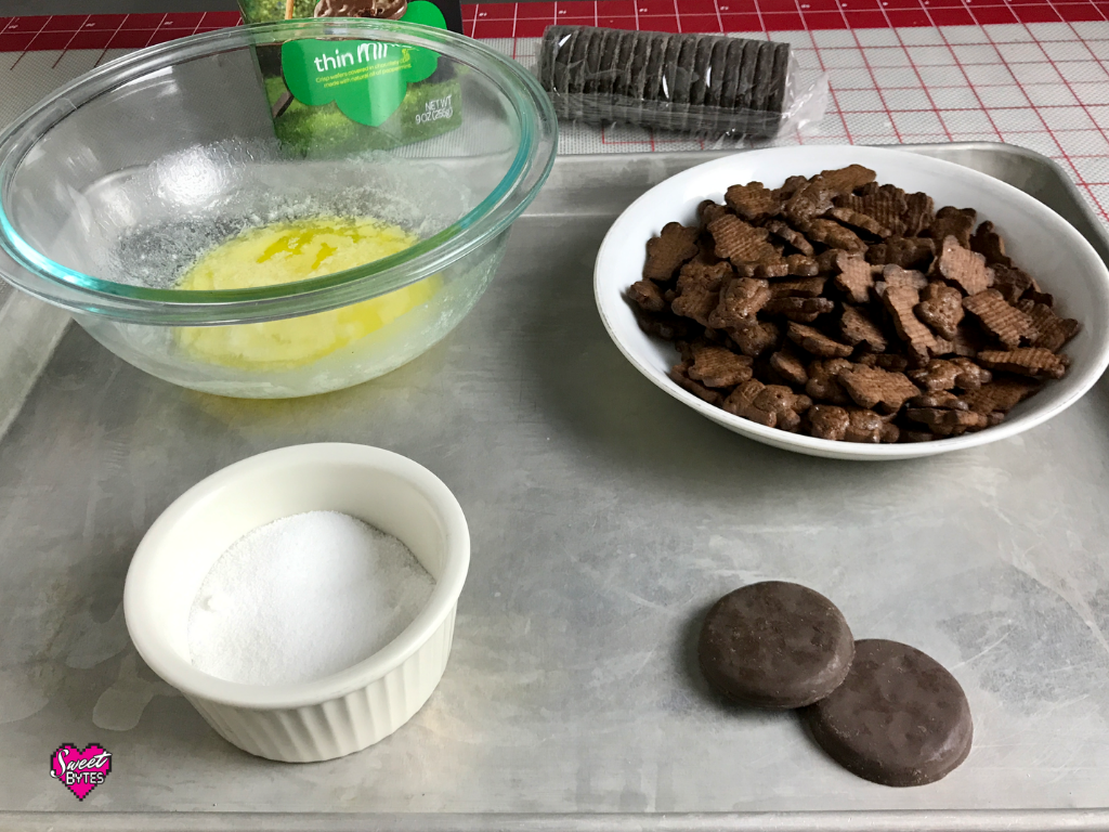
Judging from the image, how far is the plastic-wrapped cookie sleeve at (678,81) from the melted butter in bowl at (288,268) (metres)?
Roughly 0.244 m
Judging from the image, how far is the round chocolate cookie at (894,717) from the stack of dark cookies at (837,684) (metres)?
Roughly 0.017 m
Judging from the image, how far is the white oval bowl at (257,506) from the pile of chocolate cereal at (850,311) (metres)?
Roughly 0.205 m
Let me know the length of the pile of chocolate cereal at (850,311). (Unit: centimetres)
Roughly 14.8 cm
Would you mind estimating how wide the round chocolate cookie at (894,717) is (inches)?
Roughly 1.8 in
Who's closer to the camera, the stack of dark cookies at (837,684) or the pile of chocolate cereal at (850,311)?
The stack of dark cookies
